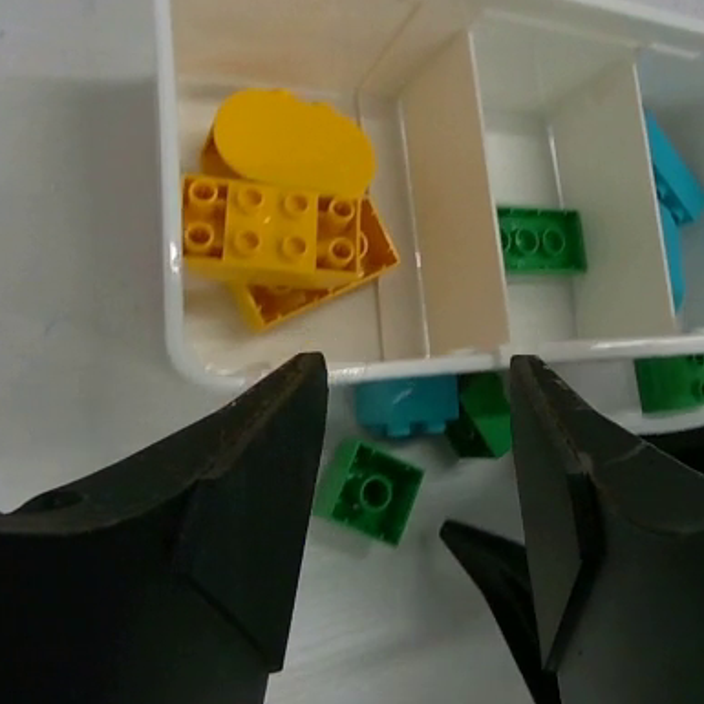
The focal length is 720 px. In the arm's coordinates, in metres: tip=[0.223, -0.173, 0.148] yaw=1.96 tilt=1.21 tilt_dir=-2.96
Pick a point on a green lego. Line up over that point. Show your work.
Green lego: pixel (368, 490)
Going straight down, the gripper lands at: (255, 425)
Offset right in the image ≈ 0.042 m
Offset up in the image ≈ -0.025 m
Image right, in the arm's axes = (cos(yaw), sin(yaw)) = (cos(1.96), sin(1.96)) = (-0.379, 0.925)
Image up, in the arm's axes = (-sin(yaw), cos(yaw)) = (-0.925, -0.379)
Move = offset right * image right + offset up * image up = 0.042 * (-0.379, 0.925) + (-0.025) * (-0.925, -0.379) = (0.007, 0.048) m
Goal = tip + move = (0.223, -0.173) + (0.007, 0.048) = (0.230, -0.125) m
Distance to move = sqrt(0.007^2 + 0.048^2) = 0.049 m
Lined up before the move (within 0.02 m)? 0.049 >= 0.02, so no
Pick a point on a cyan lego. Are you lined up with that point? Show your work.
Cyan lego: pixel (392, 408)
Going straight down, the gripper lands at: (255, 425)
Offset right in the image ≈ 0.044 m
Offset up in the image ≈ 0.006 m
Image right, in the arm's axes = (cos(yaw), sin(yaw)) = (cos(1.96), sin(1.96)) = (-0.379, 0.925)
Image up, in the arm's axes = (-sin(yaw), cos(yaw)) = (-0.925, -0.379)
Move = offset right * image right + offset up * image up = 0.044 * (-0.379, 0.925) + 0.006 * (-0.925, -0.379) = (-0.022, 0.038) m
Goal = tip + move = (0.223, -0.173) + (-0.022, 0.038) = (0.201, -0.135) m
Distance to move = sqrt((-0.022)^2 + 0.038^2) = 0.044 m
Lined up (within 0.02 m)? 0.044 >= 0.02, so no
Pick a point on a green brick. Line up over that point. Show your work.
Green brick: pixel (538, 236)
Going straight down, the gripper lands at: (255, 425)
Offset right in the image ≈ 0.122 m
Offset up in the image ≈ 0.092 m
Image right, in the arm's axes = (cos(yaw), sin(yaw)) = (cos(1.96), sin(1.96)) = (-0.379, 0.925)
Image up, in the arm's axes = (-sin(yaw), cos(yaw)) = (-0.925, -0.379)
Move = offset right * image right + offset up * image up = 0.122 * (-0.379, 0.925) + 0.092 * (-0.925, -0.379) = (-0.131, 0.078) m
Goal = tip + move = (0.223, -0.173) + (-0.131, 0.078) = (0.092, -0.095) m
Distance to move = sqrt((-0.131)^2 + 0.078^2) = 0.152 m
Lined up before the move (within 0.02 m)? 0.152 >= 0.02, so no
